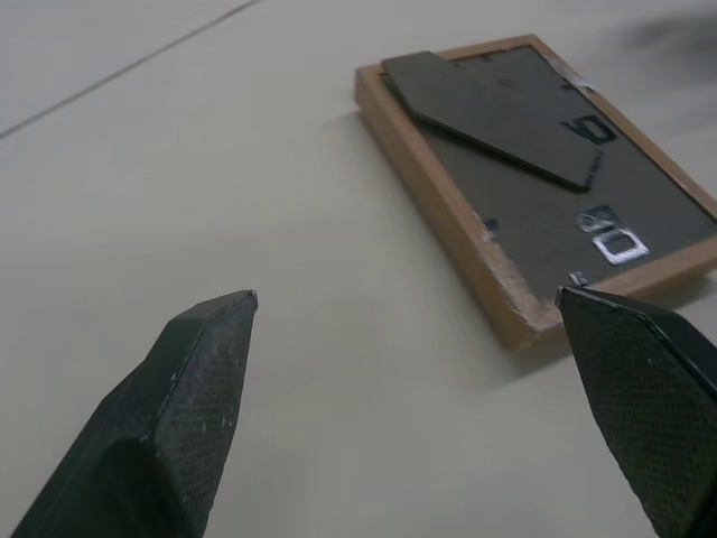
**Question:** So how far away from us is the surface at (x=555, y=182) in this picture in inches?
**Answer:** 8.0 in.

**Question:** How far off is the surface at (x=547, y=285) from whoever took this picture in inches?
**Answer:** 6.7 in.

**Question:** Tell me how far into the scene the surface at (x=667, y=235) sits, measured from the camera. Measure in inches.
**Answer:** 7.5 in.

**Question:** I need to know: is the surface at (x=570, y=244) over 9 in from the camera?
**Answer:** No.

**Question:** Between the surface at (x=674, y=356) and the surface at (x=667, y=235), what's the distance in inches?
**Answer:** 6.1 in.

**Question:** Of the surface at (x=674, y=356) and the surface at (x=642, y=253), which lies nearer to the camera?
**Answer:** The surface at (x=674, y=356).

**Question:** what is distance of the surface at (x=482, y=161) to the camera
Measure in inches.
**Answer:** 8.1 in.

